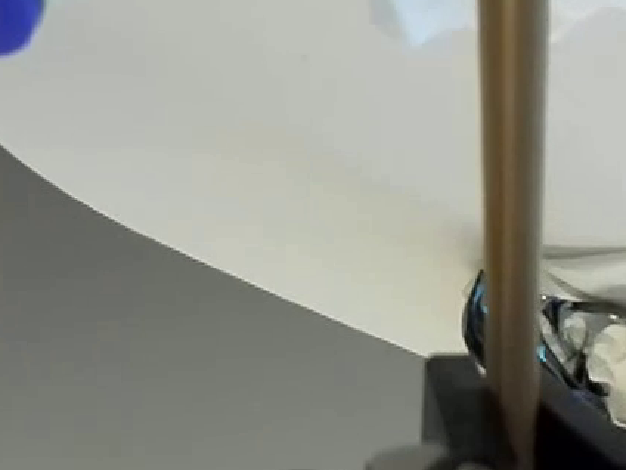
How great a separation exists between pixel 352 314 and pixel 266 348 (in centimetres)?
203.8

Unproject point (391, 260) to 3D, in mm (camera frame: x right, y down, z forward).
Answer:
(44, 15, 604)

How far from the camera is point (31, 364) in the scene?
2749 mm

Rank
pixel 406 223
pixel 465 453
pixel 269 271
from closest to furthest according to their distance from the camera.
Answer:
pixel 465 453
pixel 406 223
pixel 269 271

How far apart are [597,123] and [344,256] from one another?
0.24m

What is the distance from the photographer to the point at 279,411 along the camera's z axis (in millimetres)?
2680

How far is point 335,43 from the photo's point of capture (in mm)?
423

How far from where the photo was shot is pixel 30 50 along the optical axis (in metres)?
0.52

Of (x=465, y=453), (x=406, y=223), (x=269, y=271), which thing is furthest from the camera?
(x=269, y=271)

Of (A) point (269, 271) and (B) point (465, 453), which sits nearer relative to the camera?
(B) point (465, 453)

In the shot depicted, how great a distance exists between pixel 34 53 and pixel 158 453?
7.341 feet

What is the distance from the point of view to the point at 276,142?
518mm

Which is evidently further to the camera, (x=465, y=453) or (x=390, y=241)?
(x=390, y=241)

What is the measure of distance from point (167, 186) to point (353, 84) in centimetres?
20.2

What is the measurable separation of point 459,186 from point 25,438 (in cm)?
238.7

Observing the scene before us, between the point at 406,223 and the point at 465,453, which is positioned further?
the point at 406,223

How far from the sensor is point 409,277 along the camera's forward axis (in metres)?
0.62

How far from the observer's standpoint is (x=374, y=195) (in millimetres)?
535

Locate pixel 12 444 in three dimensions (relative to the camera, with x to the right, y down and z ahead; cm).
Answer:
(-75.6, 52.6, 267.8)

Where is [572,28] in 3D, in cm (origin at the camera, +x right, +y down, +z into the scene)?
(8.5, -6.7, 36.3)

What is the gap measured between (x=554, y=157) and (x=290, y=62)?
0.11 metres

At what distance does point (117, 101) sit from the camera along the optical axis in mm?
536

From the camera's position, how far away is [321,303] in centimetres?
72.1
